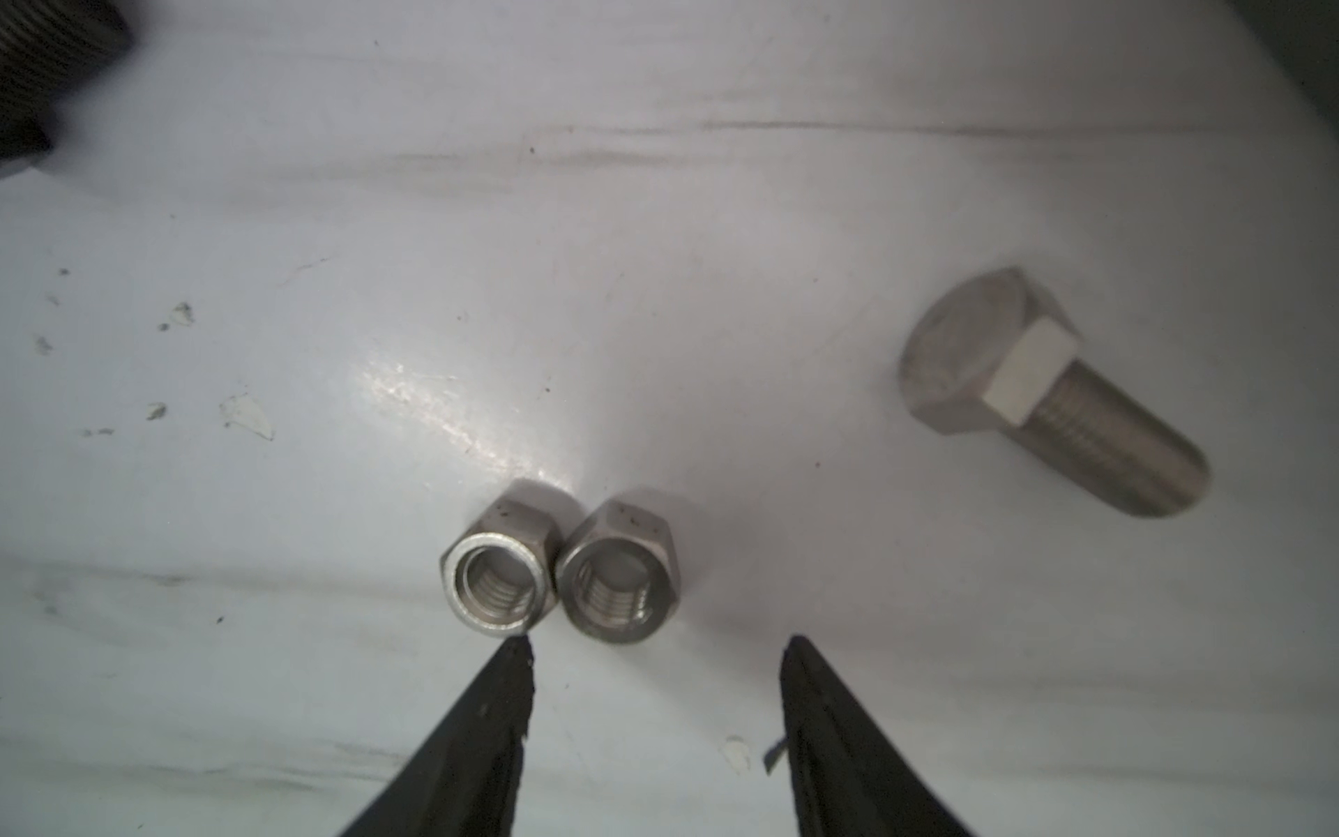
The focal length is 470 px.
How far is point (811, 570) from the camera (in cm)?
10.3
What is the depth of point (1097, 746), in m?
0.106
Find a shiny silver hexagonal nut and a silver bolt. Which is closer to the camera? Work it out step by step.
Shiny silver hexagonal nut: pixel (616, 570), depth ≈ 10.2 cm
Silver bolt: pixel (992, 370), depth ≈ 6.9 cm
Comparison: 6.9 < 10.2
Answer: silver bolt
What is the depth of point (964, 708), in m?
0.107
